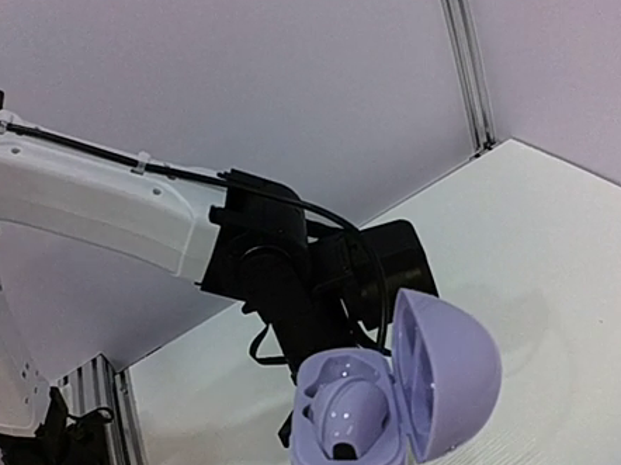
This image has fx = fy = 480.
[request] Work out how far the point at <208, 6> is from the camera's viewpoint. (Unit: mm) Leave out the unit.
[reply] 543
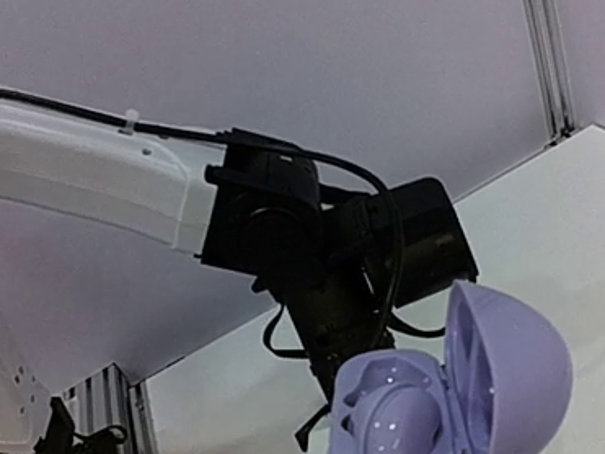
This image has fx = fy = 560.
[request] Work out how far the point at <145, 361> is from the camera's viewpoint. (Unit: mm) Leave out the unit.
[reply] 731
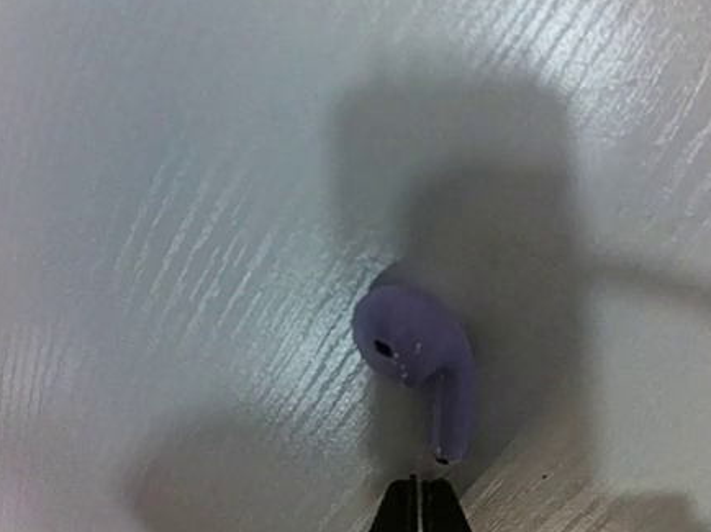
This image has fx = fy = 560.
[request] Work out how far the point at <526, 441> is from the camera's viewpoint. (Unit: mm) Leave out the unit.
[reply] 91
